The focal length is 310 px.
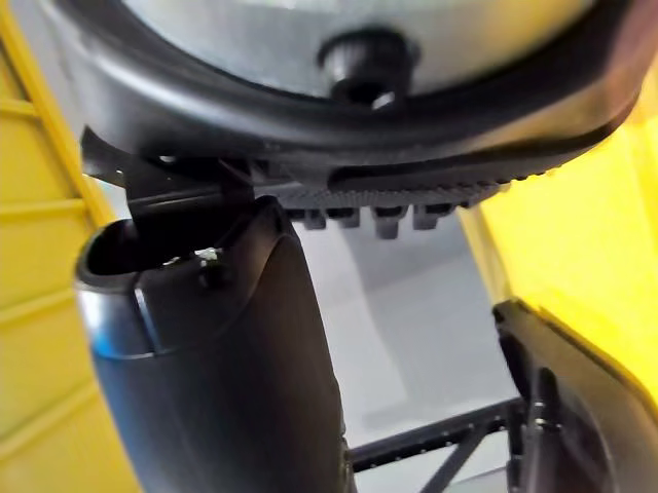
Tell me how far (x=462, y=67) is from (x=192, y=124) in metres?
0.07

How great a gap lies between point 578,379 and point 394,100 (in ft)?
0.31

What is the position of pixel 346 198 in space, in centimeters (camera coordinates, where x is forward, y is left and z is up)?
(10.4, -0.4, 1.7)

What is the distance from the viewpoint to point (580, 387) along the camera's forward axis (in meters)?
0.09

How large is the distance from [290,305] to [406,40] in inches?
2.59

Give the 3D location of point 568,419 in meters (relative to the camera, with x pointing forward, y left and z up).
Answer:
(0.085, -0.064, -0.047)

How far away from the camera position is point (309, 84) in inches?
3.10

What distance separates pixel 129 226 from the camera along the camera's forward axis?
61 millimetres

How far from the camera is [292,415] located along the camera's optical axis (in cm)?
6.1

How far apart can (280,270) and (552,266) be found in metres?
0.09

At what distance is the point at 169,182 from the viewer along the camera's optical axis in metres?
0.07

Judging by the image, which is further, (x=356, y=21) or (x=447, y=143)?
(x=447, y=143)

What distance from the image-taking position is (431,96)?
0.08 m

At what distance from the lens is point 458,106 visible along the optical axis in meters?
0.08

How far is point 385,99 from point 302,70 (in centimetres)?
2.3

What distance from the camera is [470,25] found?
0.230 feet

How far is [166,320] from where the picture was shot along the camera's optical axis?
5.0 cm

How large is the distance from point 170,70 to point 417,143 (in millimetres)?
63

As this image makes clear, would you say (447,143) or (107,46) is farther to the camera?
(447,143)

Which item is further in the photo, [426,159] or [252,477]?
[426,159]

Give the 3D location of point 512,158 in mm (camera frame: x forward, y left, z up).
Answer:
(75, -43, 22)
